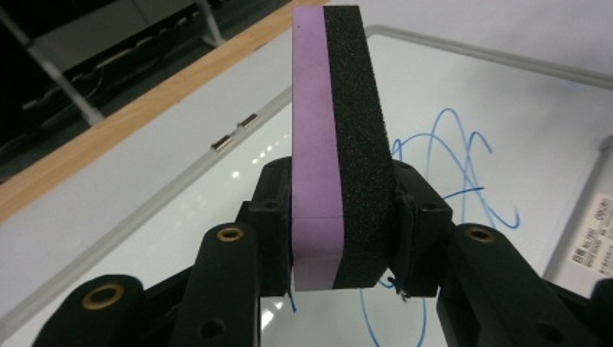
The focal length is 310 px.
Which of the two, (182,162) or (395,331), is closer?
(395,331)

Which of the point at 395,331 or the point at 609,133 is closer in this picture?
the point at 395,331

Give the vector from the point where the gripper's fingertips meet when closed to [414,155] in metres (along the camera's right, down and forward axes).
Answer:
(0.072, -0.021, 0.125)

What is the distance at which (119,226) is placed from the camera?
9.51 inches

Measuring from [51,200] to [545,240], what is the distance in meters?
0.391

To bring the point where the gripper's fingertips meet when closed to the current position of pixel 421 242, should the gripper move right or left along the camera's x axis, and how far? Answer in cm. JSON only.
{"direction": "right", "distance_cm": 1.7}

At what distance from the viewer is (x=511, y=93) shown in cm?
26.4

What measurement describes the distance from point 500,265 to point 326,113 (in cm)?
5.2

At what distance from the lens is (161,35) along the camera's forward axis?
190.0 centimetres

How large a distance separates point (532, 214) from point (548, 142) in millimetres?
68

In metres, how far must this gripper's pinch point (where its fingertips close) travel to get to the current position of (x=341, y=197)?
0.040

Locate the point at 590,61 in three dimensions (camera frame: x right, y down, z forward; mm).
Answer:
(252, -100, 277)

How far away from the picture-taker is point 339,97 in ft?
0.286

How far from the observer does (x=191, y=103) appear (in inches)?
13.66

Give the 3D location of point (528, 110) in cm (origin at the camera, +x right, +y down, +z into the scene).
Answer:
(17.8, -5.1, 24.9)

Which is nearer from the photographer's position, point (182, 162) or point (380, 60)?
point (182, 162)

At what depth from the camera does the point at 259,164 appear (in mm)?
259

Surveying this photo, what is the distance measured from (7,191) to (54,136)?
1.423 m

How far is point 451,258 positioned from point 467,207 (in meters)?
0.155

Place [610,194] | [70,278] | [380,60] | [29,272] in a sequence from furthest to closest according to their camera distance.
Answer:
[380,60], [29,272], [70,278], [610,194]

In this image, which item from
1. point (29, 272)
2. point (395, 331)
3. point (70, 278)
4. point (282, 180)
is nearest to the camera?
point (282, 180)

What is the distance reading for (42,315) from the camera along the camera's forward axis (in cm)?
20.5

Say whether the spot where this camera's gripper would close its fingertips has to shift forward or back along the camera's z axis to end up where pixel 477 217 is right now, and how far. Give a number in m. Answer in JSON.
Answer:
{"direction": "forward", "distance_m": 0.085}

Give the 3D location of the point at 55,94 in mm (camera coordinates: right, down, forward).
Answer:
(-1239, -391, 1536)

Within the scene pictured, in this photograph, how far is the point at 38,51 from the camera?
4.065 ft

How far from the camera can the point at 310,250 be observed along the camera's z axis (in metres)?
0.078

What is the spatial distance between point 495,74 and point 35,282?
16.34 inches
